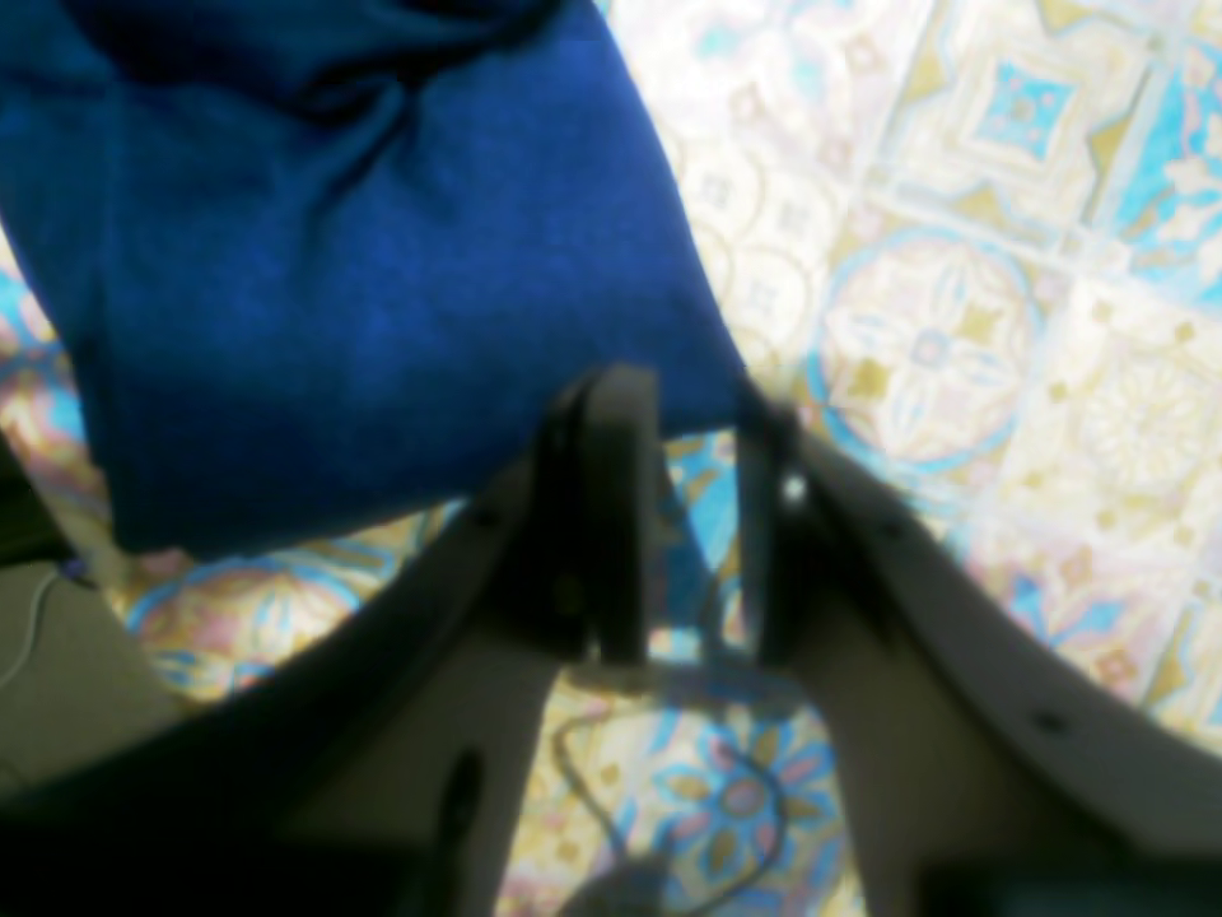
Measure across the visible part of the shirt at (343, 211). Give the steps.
Real size ~ 17.4 cm
Edge pixels: (37, 296), (652, 127)
Size in the image = sqrt((652 - 37)**2 + (296 - 127)**2) = 638 px
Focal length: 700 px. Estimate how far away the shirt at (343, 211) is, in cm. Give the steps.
Distance = focal length * real size / size in the image = 700 * 17.4 / 638 = 19.1 cm
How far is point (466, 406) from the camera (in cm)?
19.7
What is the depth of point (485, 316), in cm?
19.6
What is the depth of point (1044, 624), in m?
0.263
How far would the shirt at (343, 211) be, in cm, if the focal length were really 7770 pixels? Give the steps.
Distance = focal length * real size / size in the image = 7770 * 17.4 / 638 = 211.9 cm
